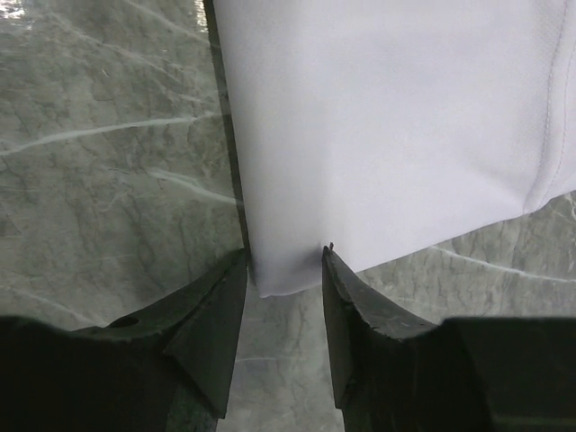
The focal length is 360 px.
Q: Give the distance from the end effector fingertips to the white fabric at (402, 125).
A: 7.6 centimetres
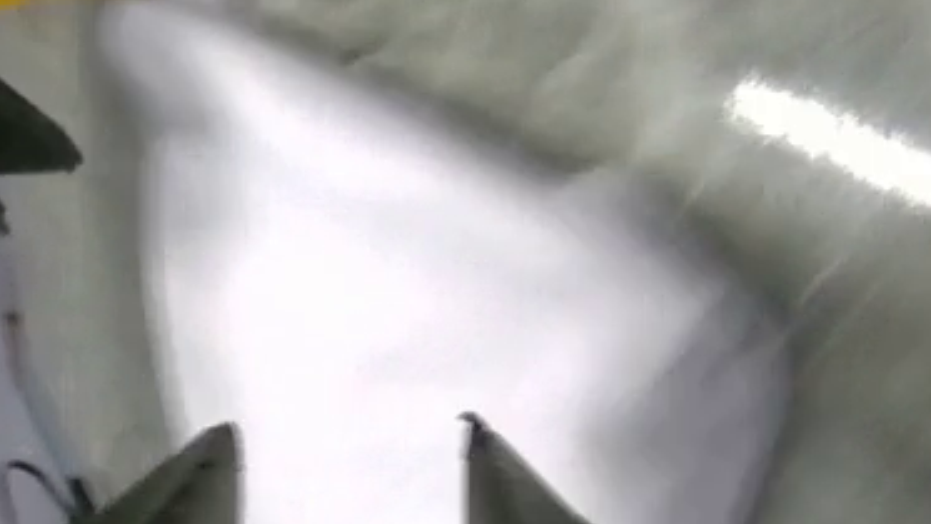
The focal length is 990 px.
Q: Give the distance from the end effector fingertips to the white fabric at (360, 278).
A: 7.4 centimetres
